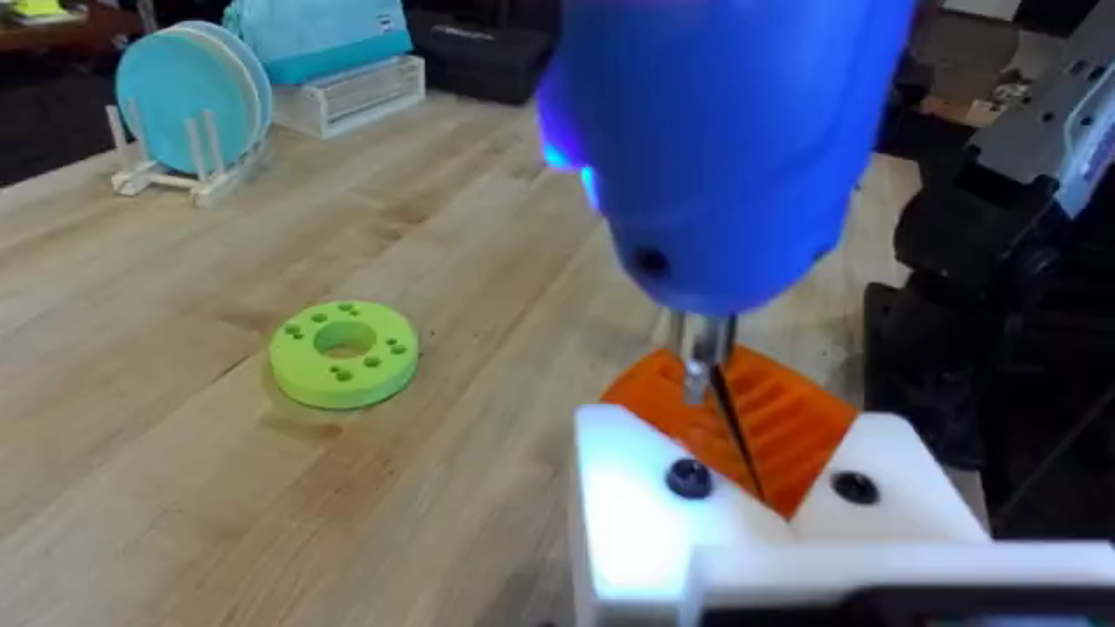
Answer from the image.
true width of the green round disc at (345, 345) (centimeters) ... 8.6
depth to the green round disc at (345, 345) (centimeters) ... 41.4
